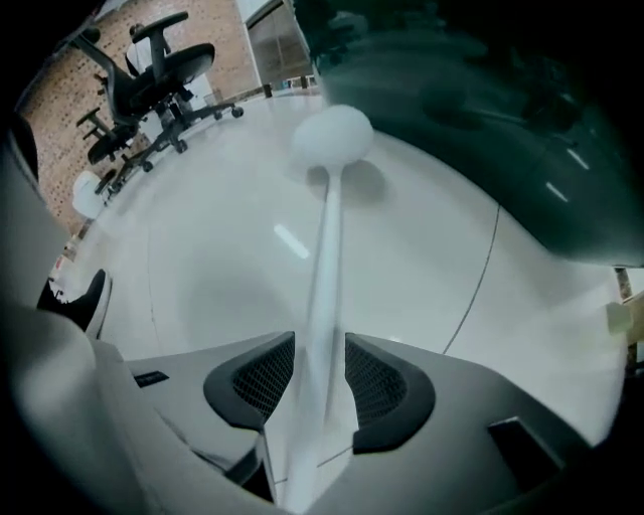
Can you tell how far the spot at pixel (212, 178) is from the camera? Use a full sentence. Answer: The photo places the spot at pixel (212, 178) at a depth of 56.7cm.
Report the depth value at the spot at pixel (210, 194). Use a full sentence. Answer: Looking through the camera, the spot at pixel (210, 194) is about 52.6cm away.
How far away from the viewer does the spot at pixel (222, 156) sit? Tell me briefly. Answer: The spot at pixel (222, 156) sits 63.2cm from the camera.
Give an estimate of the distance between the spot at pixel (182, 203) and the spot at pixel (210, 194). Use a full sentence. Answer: The spot at pixel (210, 194) lies at a distance from the spot at pixel (182, 203) of about 17.5cm.
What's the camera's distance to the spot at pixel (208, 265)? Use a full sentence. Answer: From the lens, the spot at pixel (208, 265) is about 41.0cm away.
